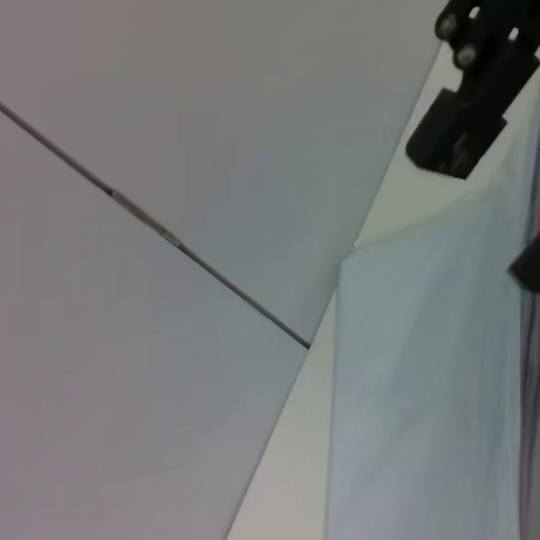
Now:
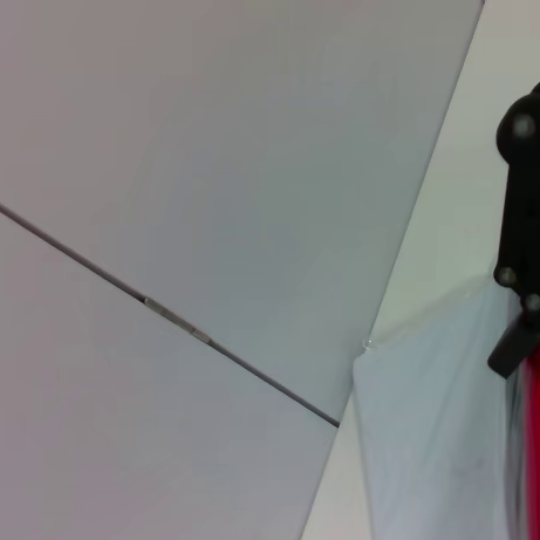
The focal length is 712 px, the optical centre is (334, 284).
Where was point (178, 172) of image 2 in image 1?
[155, 59]
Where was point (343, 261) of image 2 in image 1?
[326, 179]
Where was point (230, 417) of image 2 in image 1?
[196, 326]
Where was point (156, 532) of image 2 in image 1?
[112, 435]
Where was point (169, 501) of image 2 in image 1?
[127, 405]
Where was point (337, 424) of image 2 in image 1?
[308, 346]
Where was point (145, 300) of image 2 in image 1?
[113, 193]
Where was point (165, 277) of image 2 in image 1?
[135, 170]
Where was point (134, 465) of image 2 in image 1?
[92, 364]
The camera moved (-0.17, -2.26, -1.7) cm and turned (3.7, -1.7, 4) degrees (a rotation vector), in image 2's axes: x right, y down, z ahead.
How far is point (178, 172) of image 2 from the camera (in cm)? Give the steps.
Same point in image 1: (155, 59)
Lens distortion: small
Corrected for the turn = (155, 59) rotated by (-3.7, 1.7, -4) degrees = (167, 122)
Disparity in y = 122 − 172 = -50 px
Pixels from centre = 122 − 284 = -162 px
Depth = (focal length × move down − pixels from centre × move ahead) ÷ disparity = (712 × (-2.26) − (-162) × (-1.7)) ÷ (-50) = (-1609.12 − 275.4) ÷ (-50) = -1884.52 ÷ (-50) = 37.7 cm
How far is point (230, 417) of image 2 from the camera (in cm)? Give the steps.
Same point in image 1: (196, 326)
Lens distortion: small
Corrected for the turn = (196, 326) rotated by (-3.7, 1.7, -4) degrees = (222, 381)
Disparity in y = 381 − 417 = -36 px
Pixels from centre = 381 − 284 = 97 px
Depth = (focal length × move down − pixels from centre × move ahead) ÷ disparity = (712 × (-2.26) − 97 × (-1.7)) ÷ (-36) = (-1609.12 − (-164.9)) ÷ (-36) = -1444.22 ÷ (-36) = 40.1 cm
